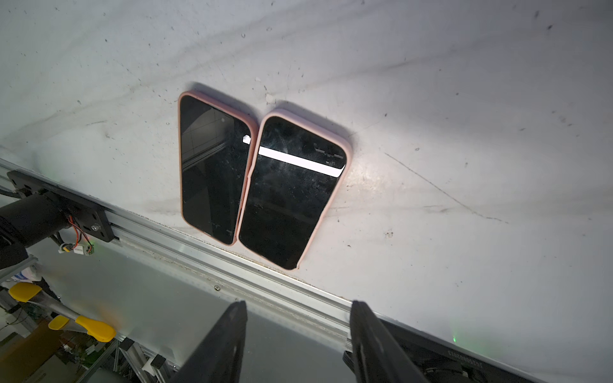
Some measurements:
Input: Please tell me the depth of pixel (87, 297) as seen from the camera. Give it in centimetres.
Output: 53.9
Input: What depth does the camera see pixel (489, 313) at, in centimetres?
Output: 19.2
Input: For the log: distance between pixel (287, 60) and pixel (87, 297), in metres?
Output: 0.733
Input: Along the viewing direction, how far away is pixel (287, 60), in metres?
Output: 0.150
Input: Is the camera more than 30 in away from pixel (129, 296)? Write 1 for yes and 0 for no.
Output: 0
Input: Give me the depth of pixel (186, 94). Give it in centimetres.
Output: 17.7
